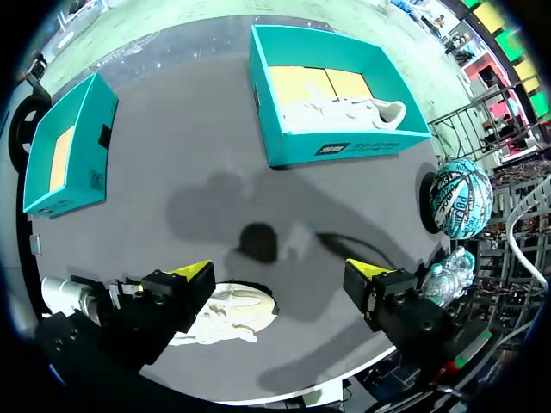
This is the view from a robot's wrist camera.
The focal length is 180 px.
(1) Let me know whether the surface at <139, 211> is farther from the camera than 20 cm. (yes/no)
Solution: Yes.
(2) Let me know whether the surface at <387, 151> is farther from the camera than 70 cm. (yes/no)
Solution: No.
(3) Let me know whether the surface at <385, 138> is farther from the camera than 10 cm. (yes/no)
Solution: Yes.
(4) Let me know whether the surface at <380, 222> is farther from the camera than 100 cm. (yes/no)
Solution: No.
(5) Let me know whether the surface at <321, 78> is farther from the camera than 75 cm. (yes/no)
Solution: No.
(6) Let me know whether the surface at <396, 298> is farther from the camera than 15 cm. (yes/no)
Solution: No.
